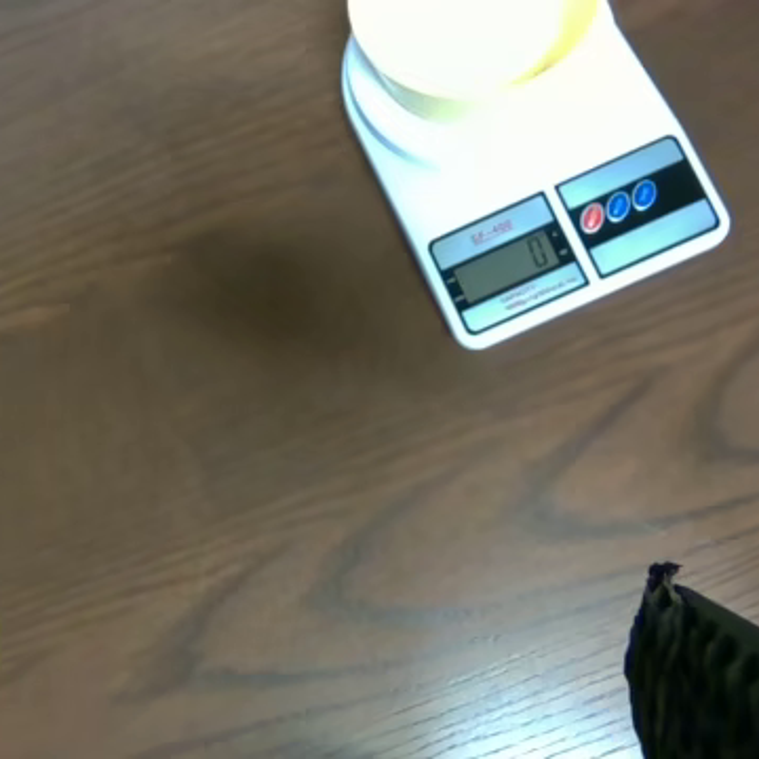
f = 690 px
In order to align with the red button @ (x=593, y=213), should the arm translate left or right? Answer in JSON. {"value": "right"}
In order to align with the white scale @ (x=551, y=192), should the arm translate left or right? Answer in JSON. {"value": "right"}
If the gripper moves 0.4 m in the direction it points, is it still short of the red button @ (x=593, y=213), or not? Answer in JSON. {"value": false}
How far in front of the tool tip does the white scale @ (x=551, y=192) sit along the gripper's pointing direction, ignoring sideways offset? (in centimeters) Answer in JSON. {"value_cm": 29.7}
